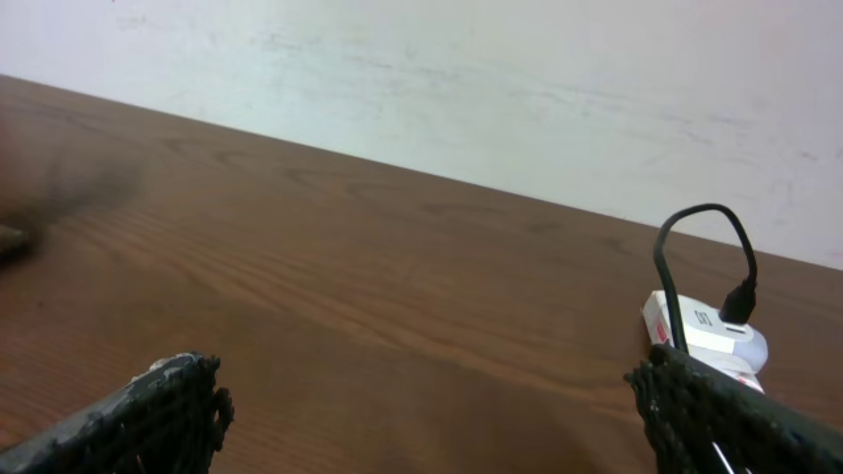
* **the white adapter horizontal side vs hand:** right
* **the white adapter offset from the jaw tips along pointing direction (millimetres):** 177
